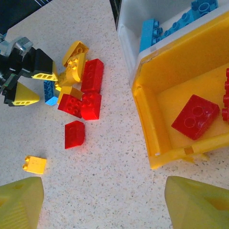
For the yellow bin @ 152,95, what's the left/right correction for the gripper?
Right 2.9 inches
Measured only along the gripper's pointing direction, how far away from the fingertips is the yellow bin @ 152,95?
7.4 inches
